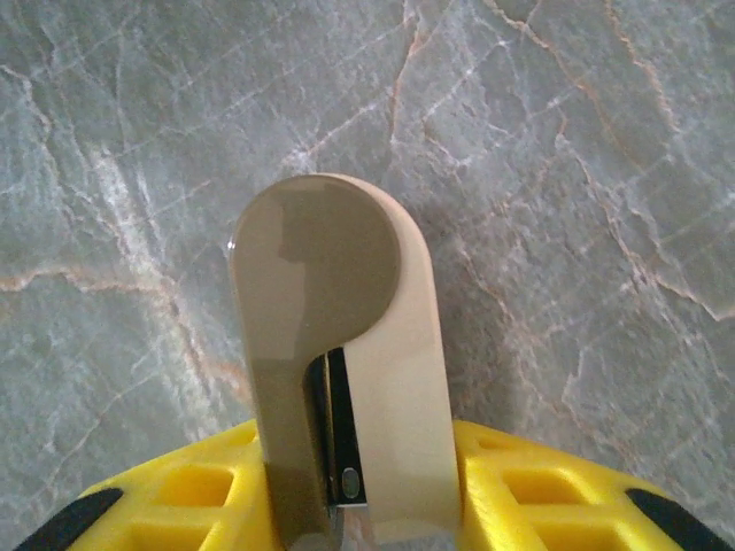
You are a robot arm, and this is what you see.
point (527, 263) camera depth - 3.8 in
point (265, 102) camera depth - 3.8 in
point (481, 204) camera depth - 3.8 in
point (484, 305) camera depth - 3.9 in
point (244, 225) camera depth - 2.7 in
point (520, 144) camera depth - 3.7 in
